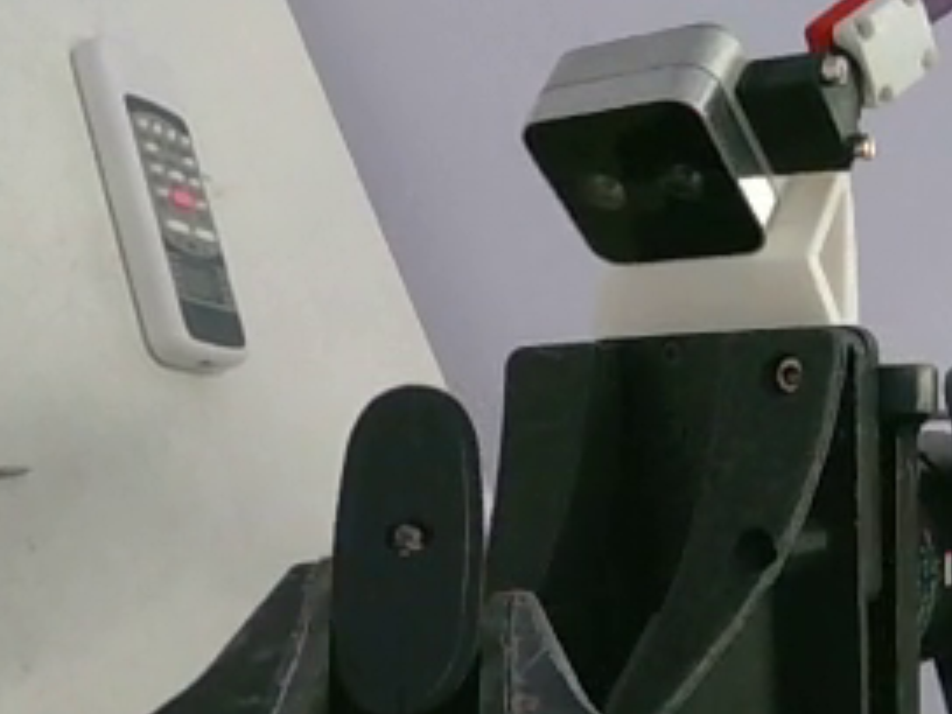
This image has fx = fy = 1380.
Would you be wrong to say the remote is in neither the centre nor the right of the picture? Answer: no
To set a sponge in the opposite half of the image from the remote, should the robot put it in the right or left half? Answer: right
